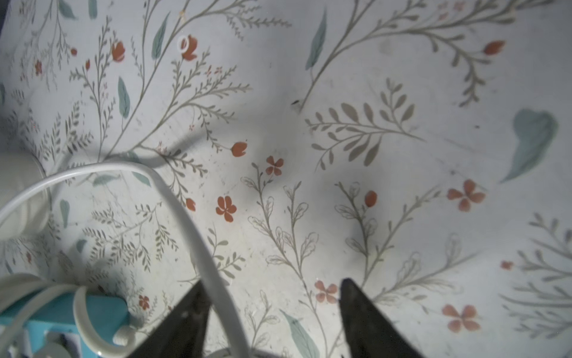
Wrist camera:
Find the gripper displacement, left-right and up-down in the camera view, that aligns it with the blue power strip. Slide 18.4 cm to the left and 8.3 cm down.
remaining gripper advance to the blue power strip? It's 3.3 cm.
